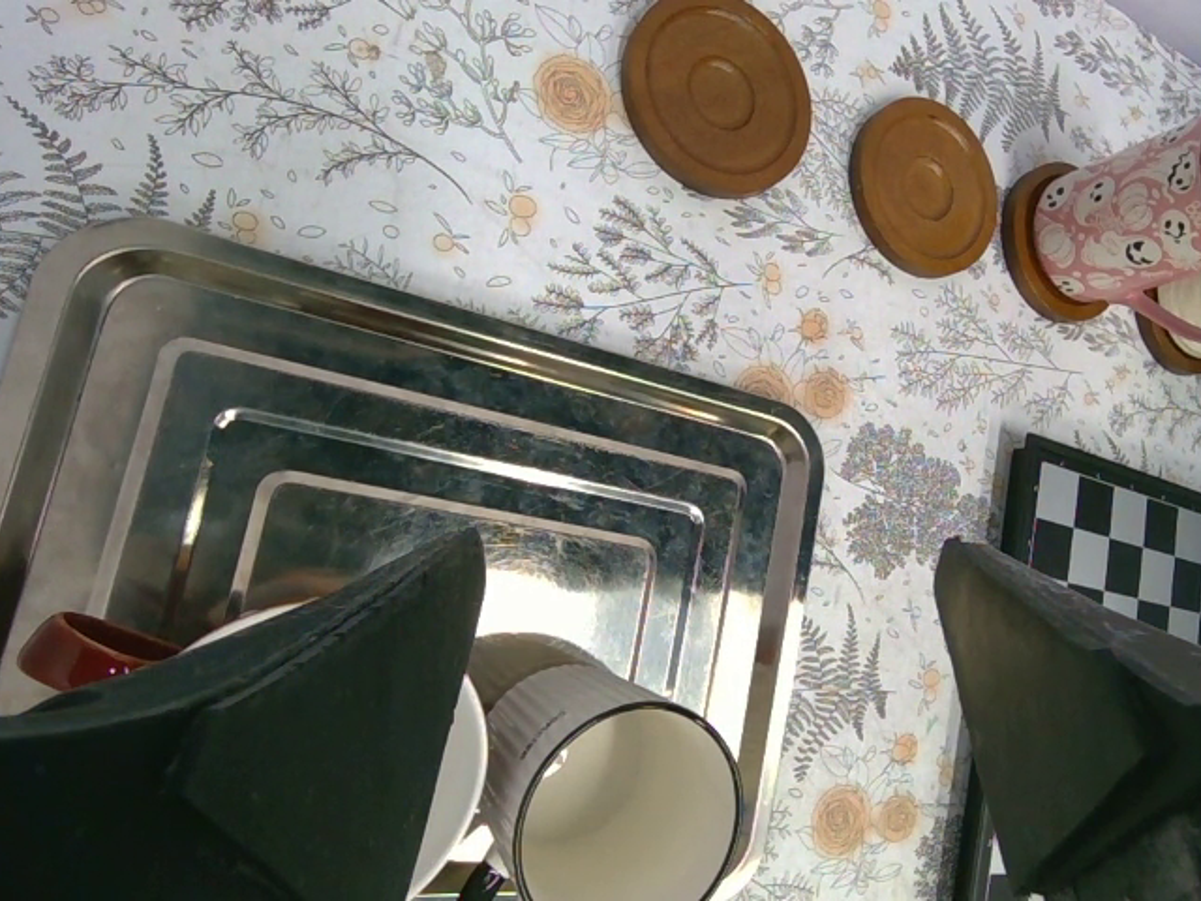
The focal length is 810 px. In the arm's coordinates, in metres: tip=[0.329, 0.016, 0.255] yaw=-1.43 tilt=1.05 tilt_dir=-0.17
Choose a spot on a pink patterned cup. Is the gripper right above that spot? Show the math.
Pink patterned cup: pixel (1168, 214)
Going straight down, the gripper lands at: (465, 549)
Offset right in the picture ≈ 0.352 m
Offset up in the picture ≈ 0.184 m
Picture right, in the arm's axes = (cos(yaw), sin(yaw)) = (cos(-1.43), sin(-1.43)) = (0.140, -0.990)
Picture up, in the arm's axes = (-sin(yaw), cos(yaw)) = (0.990, 0.140)
Move = offset right · picture right + offset up · picture up = 0.352 · (0.140, -0.990) + 0.184 · (0.990, 0.140) = (0.231, -0.323) m
Target = tip + move = (0.329, 0.016) + (0.231, -0.323) = (0.560, -0.307) m
Length of the move = √(0.231² + (-0.323)²) = 0.397 m
Lined up (within 0.02 m)? 0.397 ≥ 0.02, so no
